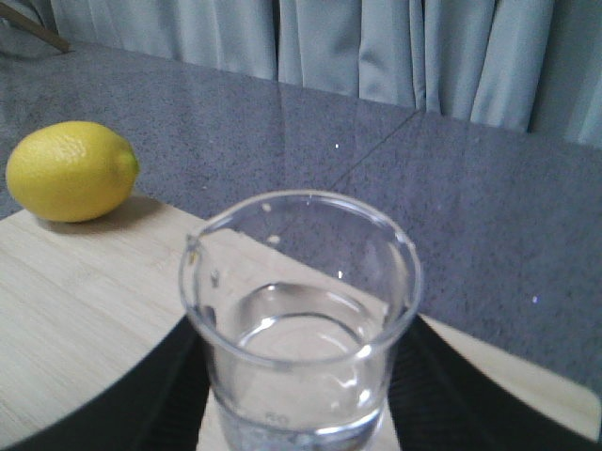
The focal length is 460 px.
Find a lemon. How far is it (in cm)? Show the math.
Position in the image: (71, 169)
Edges: (72, 121), (72, 221)
Apparent span = 221 − 121 = 100 px
Actual span ≈ 6.5 cm
Distance = focal length × actual span ÷ apparent span = 460 × 6.5 ÷ 100 = 29.9 cm
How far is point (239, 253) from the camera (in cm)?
11.5
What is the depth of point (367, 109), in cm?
56.6
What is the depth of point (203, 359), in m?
0.099
